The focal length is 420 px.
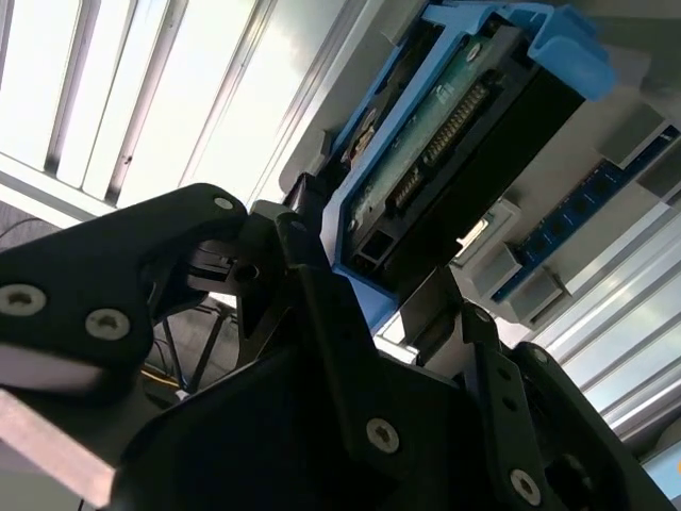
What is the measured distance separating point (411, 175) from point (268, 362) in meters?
0.058

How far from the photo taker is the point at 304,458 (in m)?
0.063

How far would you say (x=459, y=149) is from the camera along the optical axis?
3.88 inches

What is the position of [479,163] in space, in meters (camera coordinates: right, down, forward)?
(0.033, -0.021, 0.100)

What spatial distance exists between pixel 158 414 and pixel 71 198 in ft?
0.898

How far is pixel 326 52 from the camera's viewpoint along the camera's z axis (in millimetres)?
231

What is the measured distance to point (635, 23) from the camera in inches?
4.94

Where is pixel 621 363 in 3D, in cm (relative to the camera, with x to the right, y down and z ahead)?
(23.4, 9.1, 34.6)

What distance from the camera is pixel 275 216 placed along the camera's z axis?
0.116 metres

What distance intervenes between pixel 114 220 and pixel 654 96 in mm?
133

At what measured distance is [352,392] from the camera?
0.226ft

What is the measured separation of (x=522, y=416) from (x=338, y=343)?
0.132ft

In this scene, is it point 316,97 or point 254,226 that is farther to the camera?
point 316,97

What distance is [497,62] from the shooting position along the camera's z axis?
0.294 feet

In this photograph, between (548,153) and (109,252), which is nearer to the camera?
(109,252)

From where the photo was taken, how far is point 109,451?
0.057 metres

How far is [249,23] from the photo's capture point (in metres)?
0.224

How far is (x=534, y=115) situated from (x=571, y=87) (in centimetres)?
1.0

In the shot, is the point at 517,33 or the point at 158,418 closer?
the point at 158,418

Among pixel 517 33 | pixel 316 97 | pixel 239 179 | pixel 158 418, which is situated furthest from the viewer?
pixel 239 179

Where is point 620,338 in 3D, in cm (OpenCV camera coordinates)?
(22.3, 6.7, 33.0)

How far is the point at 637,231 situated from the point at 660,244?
0.068 feet

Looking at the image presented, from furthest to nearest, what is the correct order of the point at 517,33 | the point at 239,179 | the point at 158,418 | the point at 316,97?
1. the point at 239,179
2. the point at 316,97
3. the point at 517,33
4. the point at 158,418
